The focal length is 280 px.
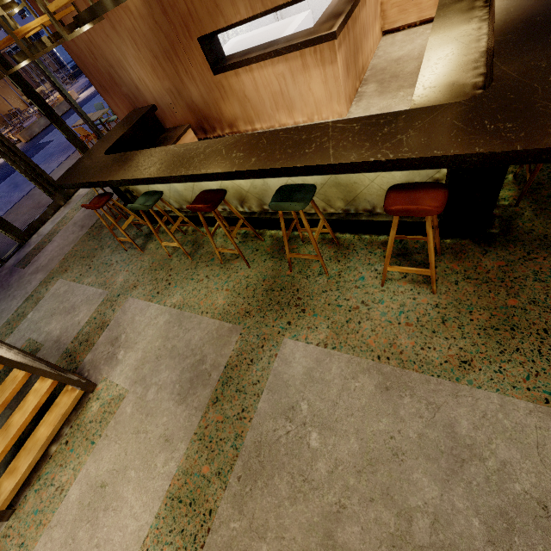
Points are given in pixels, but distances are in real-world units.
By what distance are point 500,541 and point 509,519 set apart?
0.12m

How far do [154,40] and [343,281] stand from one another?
17.8 feet

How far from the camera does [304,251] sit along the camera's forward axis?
3.27 metres

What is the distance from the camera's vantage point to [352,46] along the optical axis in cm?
455

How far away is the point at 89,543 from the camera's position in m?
2.25

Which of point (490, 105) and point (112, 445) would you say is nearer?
point (490, 105)

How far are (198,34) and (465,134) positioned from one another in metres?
4.77

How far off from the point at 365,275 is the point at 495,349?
1180 mm

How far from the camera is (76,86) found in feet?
71.0

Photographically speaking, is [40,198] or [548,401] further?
[40,198]

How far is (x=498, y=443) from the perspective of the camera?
5.78ft

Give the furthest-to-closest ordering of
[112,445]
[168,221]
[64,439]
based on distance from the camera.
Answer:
[168,221] > [64,439] > [112,445]

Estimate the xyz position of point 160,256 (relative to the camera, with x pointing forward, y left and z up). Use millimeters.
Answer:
(4227, 1763, 297)

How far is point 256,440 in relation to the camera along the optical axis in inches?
89.2

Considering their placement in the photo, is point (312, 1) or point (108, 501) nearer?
point (108, 501)

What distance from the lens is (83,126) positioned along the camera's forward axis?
13312 mm

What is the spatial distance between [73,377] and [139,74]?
5.72m

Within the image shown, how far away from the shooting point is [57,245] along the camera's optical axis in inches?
224

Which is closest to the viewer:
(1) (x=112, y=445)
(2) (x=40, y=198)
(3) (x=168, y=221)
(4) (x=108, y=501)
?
(4) (x=108, y=501)

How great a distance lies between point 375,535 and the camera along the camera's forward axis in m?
1.72

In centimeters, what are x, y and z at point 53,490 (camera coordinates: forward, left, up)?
(262, 211, -205)

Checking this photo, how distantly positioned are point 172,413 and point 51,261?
183 inches

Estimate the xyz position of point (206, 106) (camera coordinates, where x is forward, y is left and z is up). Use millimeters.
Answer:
(5543, 1394, 3404)
